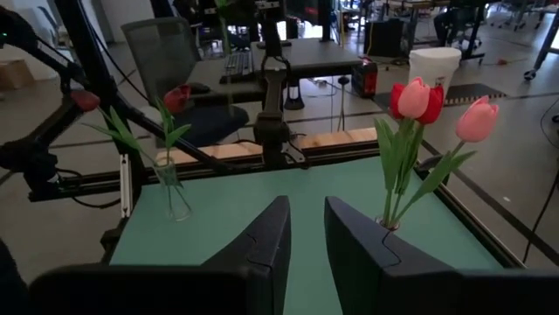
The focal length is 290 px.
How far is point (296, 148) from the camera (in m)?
0.816
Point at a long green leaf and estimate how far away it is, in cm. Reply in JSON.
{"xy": [173, 136], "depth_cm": 51.2}
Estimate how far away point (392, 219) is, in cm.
40.4
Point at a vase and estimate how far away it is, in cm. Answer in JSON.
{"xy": [181, 209], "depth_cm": 66.3}
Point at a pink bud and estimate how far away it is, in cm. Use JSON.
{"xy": [414, 97], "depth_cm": 32.6}
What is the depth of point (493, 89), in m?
3.240
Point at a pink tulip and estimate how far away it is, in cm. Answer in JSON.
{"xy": [478, 119], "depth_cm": 29.2}
